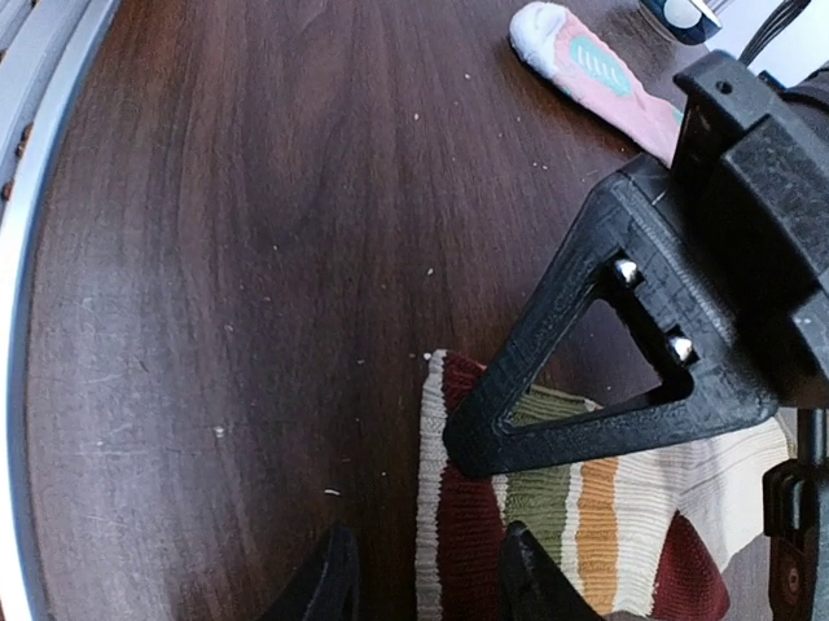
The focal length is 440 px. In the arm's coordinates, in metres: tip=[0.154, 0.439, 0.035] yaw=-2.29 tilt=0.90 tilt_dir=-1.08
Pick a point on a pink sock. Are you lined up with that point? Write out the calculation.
Pink sock: pixel (548, 35)
Spot straight below the gripper: (394, 534)
Gap right in the image ≈ 0.081 m
Gap up in the image ≈ 0.242 m
Image right, in the arm's axes = (cos(yaw), sin(yaw)) = (cos(-2.29), sin(-2.29)) = (-0.659, -0.752)
Image up, in the arm's axes = (-sin(yaw), cos(yaw)) = (0.752, -0.659)
Move = gap right × image right + gap up × image up = 0.081 × (-0.659, -0.752) + 0.242 × (0.752, -0.659) = (0.129, -0.220) m
Goal = tip + move = (0.154, 0.439) + (0.129, -0.220) = (0.283, 0.219) m
Distance to move = √(0.129² + (-0.220)²) = 0.255 m
Lined up (within 0.02 m)? 0.255 ≥ 0.02, so no
